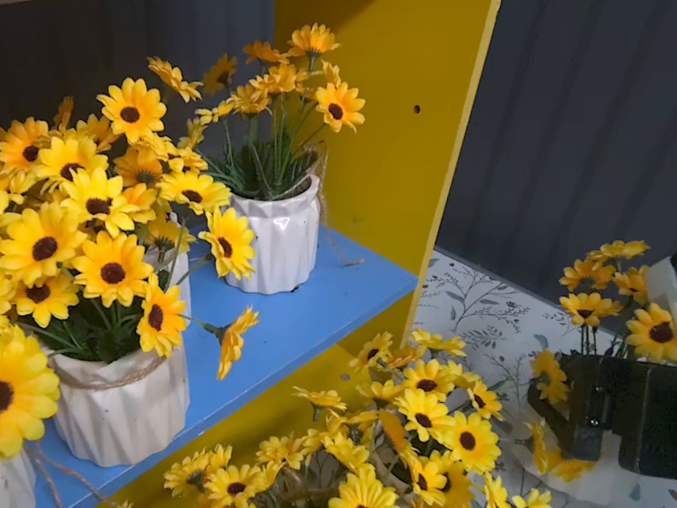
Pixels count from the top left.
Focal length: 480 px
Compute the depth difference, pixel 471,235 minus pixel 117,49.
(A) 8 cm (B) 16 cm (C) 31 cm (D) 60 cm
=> C
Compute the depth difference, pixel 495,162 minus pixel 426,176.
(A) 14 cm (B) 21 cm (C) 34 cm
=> C
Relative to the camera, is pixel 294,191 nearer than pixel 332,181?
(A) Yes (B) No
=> A
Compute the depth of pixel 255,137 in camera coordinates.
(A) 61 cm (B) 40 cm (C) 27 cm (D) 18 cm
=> B
